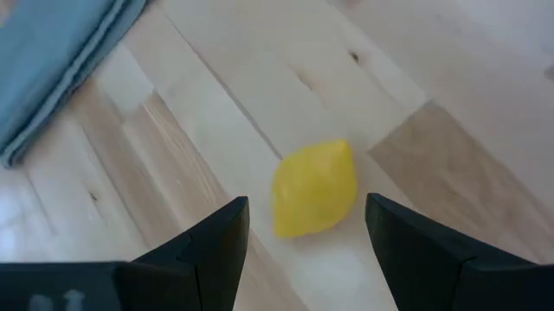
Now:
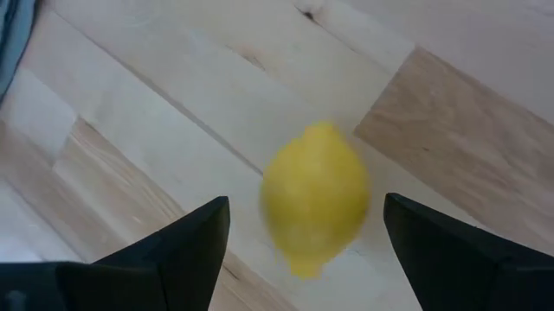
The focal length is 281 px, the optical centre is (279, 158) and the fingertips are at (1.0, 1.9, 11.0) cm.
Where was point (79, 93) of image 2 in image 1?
[160, 72]
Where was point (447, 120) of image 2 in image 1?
[442, 160]
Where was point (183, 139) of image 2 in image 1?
[232, 125]
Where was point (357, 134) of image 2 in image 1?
[370, 153]
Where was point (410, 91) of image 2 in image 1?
[419, 131]
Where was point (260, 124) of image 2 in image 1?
[296, 129]
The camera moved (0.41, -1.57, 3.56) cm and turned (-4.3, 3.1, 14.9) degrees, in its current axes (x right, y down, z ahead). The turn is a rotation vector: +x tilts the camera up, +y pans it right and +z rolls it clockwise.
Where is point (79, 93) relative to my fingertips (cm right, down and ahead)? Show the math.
Match in image 1: (160, 72)
Lens distortion: small
Without the rotation = (160, 72) rotated by (4.3, -3.1, -14.9) degrees = (117, 84)
Parallax in x = 117 - 79 = 38 px
Pixels from centre = 117 - 279 = -162 px
Depth = (focal length * move right - pixels from centre * move ahead) / parallax = (281 * 0.41 - (-162) * 3.56) / 38 = (115.21 - (-576.72)) / 38 = 691.93 / 38 = 18.2 cm
Right of the camera ~ -13.2 cm
Down from the camera ~ -4.3 cm
Offset = (right, down, depth) - fingertips = (-13.2, -4.3, 18.2) - (1.0, 1.9, 11.0) = (-14.2, -6.2, 7.2) cm
Between the fingers? no
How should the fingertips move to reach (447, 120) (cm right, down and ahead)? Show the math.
Match in image 1: (442, 160)
Lens distortion: small
Without the rotation = (442, 160) rotated by (4.3, -3.1, -14.9) degrees = (416, 100)
Parallax in x = 416 - 447 = -31 px
Pixels from centre = 416 - 279 = 137 px
Depth = (focal length * move right - pixels from centre * move ahead) / parallax = (281 * 0.41 - 137 * 3.56) / (-31) = (115.21 - 487.72) / (-31) = -372.51 / (-31) = 12.0 cm
Right of the camera = (x - centre x) * depth / focal length = (447 - 279) * 12.0 / 281 = 7.2 cm
Down from the camera = (y - centre y) * depth / focal length = (120 - 158) * 12.0 / 281 = -1.6 cm
Offset = (right, down, depth) - fingertips = (7.2, -1.6, 12.0) - (1.0, 1.9, 11.0) = (6.2, -3.5, 1.0) cm
Between the fingers? no
